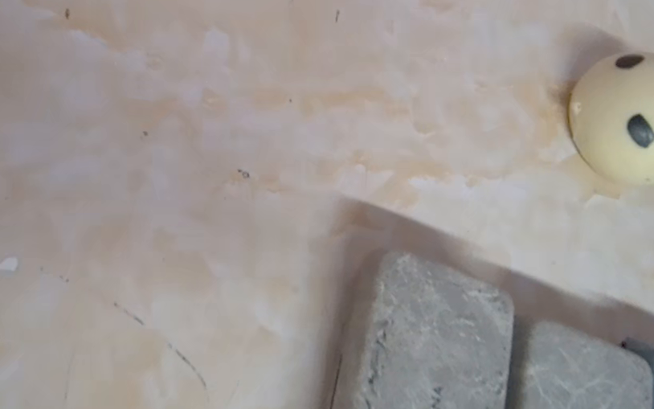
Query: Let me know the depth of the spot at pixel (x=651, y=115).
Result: Close to 288 millimetres.
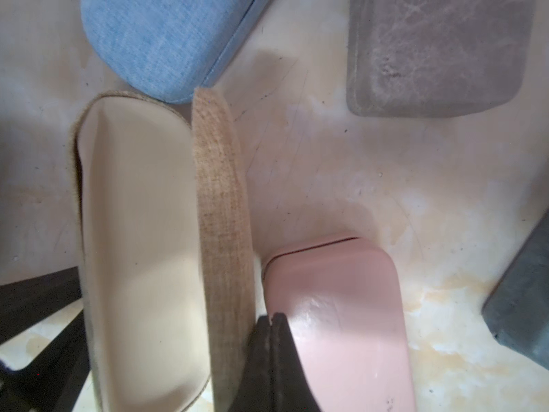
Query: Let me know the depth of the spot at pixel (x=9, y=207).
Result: Close to 142 millimetres.
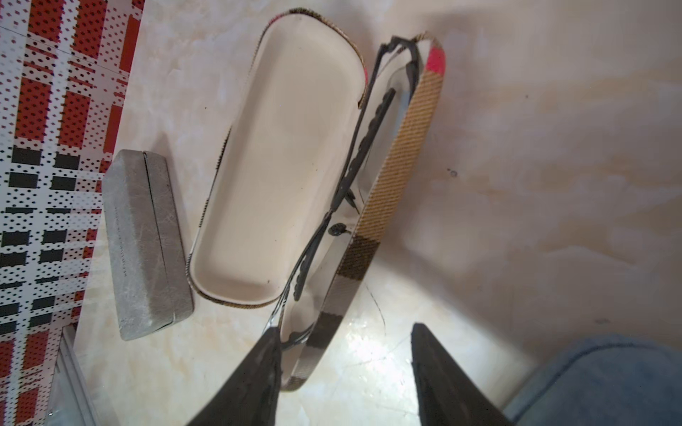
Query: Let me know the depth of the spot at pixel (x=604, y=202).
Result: Close to 93 millimetres.
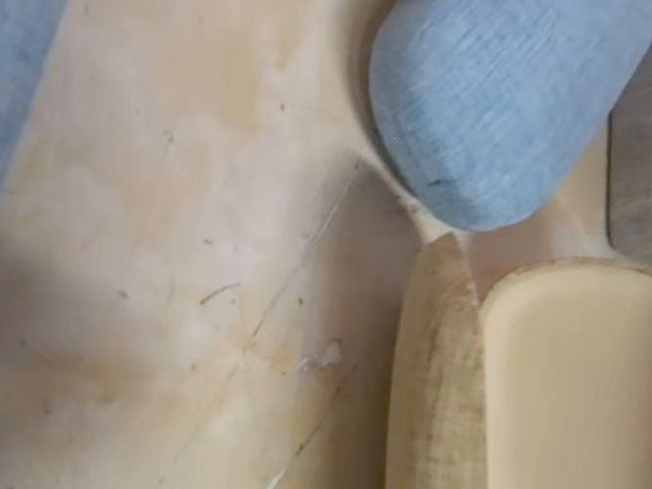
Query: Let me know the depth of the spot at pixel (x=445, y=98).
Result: Close to 153 millimetres.
